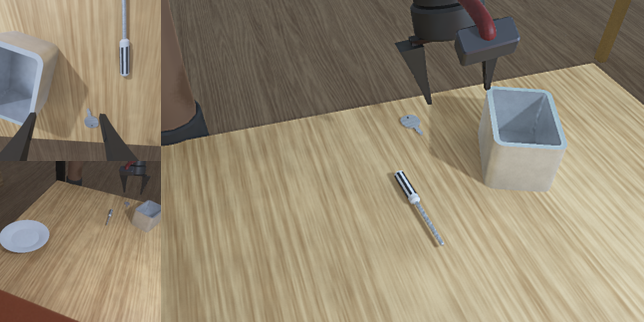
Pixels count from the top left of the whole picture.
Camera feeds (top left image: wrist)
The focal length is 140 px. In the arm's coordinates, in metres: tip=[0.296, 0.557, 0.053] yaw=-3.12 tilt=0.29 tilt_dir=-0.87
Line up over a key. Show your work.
Key: at (91, 120)
Spot straight below the gripper: (80, 76)
Gap right in the image ≈ 0.027 m
Gap up in the image ≈ -0.090 m
Image right, in the arm's axes = (cos(yaw), sin(yaw)) = (cos(-3.12), sin(-3.12)) = (-1.000, -0.022)
Image up, in the arm's axes = (-sin(yaw), cos(yaw)) = (0.022, -1.000)
Move = gap right · image right + gap up · image up = 0.027 · (-1.000, -0.022) + (-0.090) · (0.022, -1.000) = (-0.029, 0.089) m
New position = tip + move = (0.296, 0.557) + (-0.029, 0.089) = (0.267, 0.646) m
Length of the move = √((-0.029)² + 0.089²) = 0.094 m
Already lined up (within 0.02 m)? 0.094 ≥ 0.02, so no
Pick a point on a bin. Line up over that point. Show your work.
Bin: at (14, 74)
Spot straight below the gripper: (80, 76)
Gap right in the image ≈ -0.123 m
Gap up in the image ≈ -0.006 m
Image right, in the arm's axes = (cos(yaw), sin(yaw)) = (cos(-3.12), sin(-3.12)) = (-1.000, -0.022)
Image up, in the arm's axes = (-sin(yaw), cos(yaw)) = (0.022, -1.000)
Move = gap right · image right + gap up · image up = -0.123 · (-1.000, -0.022) + (-0.006) · (0.022, -1.000) = (0.123, 0.009) m
New position = tip + move = (0.296, 0.557) + (0.123, 0.009) = (0.419, 0.566) m
Length of the move = √(0.123² + 0.009²) = 0.123 m
Already lined up (within 0.02 m)? 0.123 ≥ 0.02, so no
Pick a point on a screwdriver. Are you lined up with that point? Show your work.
Screwdriver: at (124, 43)
Spot straight below the gripper: (80, 76)
Gap right in the image ≈ 0.059 m
Gap up in the image ≈ 0.058 m
Image right, in the arm's axes = (cos(yaw), sin(yaw)) = (cos(-3.12), sin(-3.12)) = (-1.000, -0.022)
Image up, in the arm's axes = (-sin(yaw), cos(yaw)) = (0.022, -1.000)
Move = gap right · image right + gap up · image up = 0.059 · (-1.000, -0.022) + 0.058 · (0.022, -1.000) = (-0.058, -0.059) m
New position = tip + move = (0.296, 0.557) + (-0.058, -0.059) = (0.238, 0.498) m
Length of the move = √((-0.058)² + (-0.059)²) = 0.083 m
Lined up (within 0.02 m)? 0.083 ≥ 0.02, so no
